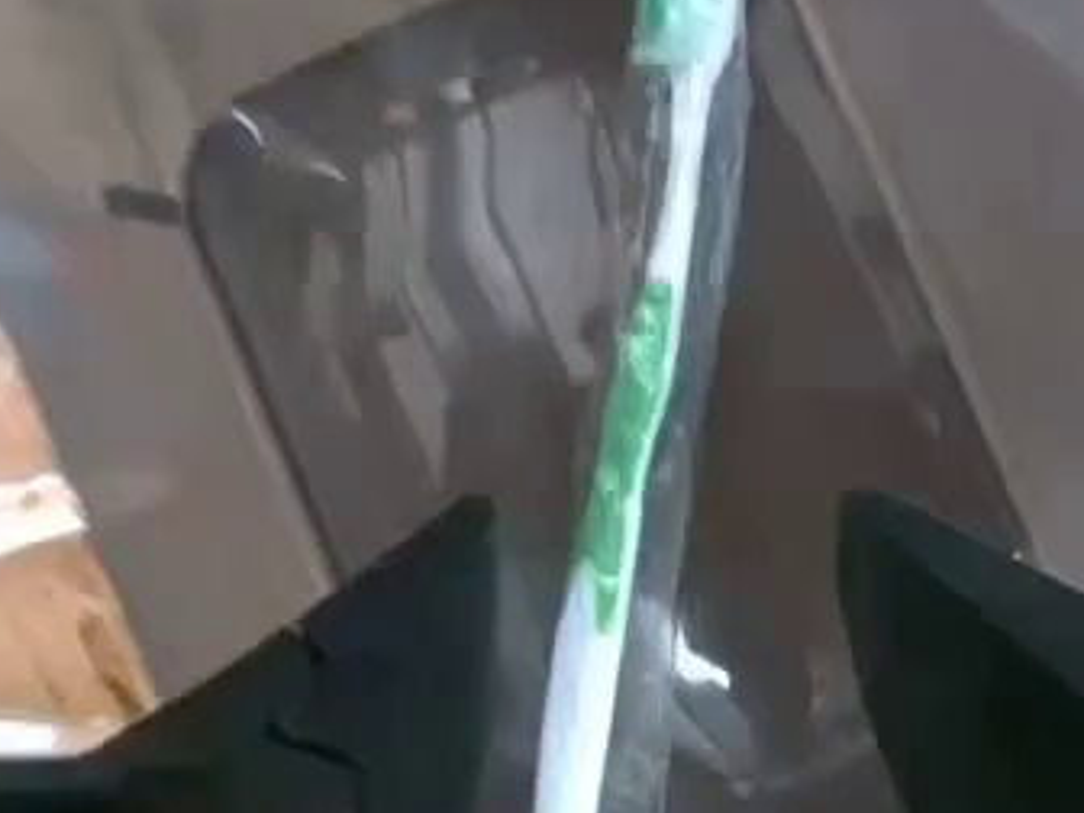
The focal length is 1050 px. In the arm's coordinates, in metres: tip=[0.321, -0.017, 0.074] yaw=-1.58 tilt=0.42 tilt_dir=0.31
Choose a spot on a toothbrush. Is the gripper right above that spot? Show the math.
Toothbrush: pixel (685, 37)
Going straight down, the gripper lands at: (707, 470)
Offset right in the image ≈ -0.003 m
Offset up in the image ≈ 0.073 m
Image right, in the arm's axes = (cos(yaw), sin(yaw)) = (cos(-1.58), sin(-1.58)) = (-0.009, -1.000)
Image up, in the arm's axes = (-sin(yaw), cos(yaw)) = (1.000, -0.009)
Move = offset right · image right + offset up · image up = -0.003 · (-0.009, -1.000) + 0.073 · (1.000, -0.009) = (0.073, 0.002) m
Goal = tip + move = (0.321, -0.017) + (0.073, 0.002) = (0.394, -0.015) m
Distance to move = √(0.073² + 0.002²) = 0.073 m
Lined up (within 0.02 m)? 0.073 ≥ 0.02, so no
